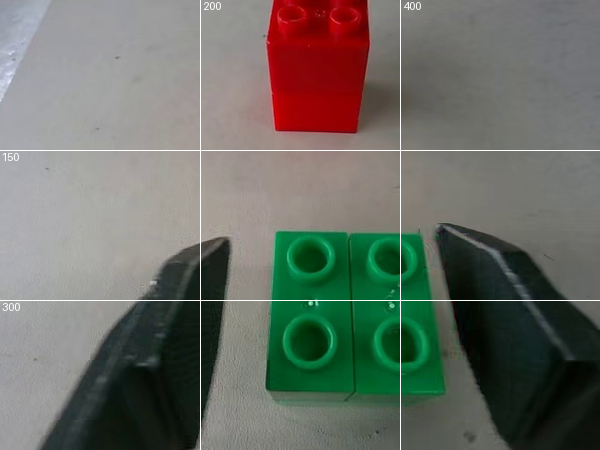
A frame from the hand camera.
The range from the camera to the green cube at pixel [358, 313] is 9 cm.
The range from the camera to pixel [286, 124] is 15 cm.
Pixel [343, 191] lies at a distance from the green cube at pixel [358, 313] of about 6 cm.
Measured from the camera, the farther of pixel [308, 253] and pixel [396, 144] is pixel [396, 144].
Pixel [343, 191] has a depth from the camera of 14 cm.
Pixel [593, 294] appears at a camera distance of 11 cm.
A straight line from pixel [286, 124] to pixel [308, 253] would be 7 cm long.
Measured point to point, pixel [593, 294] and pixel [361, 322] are 8 cm apart.
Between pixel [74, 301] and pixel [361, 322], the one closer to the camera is pixel [361, 322].
